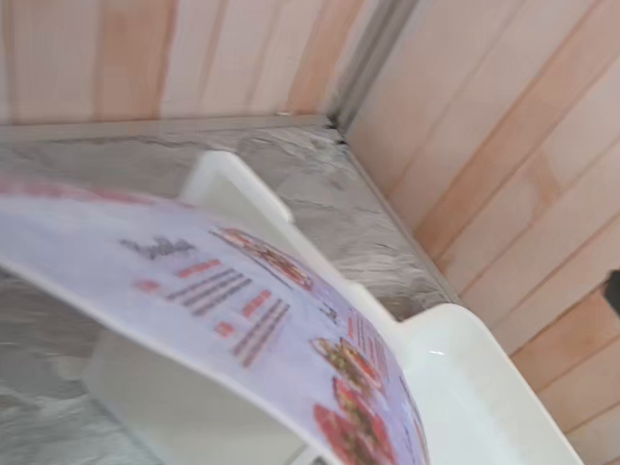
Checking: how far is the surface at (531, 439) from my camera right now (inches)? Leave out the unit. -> 19
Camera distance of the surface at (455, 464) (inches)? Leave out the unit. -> 19
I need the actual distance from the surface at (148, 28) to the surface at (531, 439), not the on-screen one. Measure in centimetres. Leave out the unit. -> 56
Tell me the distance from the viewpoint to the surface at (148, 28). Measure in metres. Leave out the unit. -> 0.56
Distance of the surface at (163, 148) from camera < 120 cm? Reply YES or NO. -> YES.
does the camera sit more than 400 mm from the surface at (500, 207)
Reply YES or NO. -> YES.
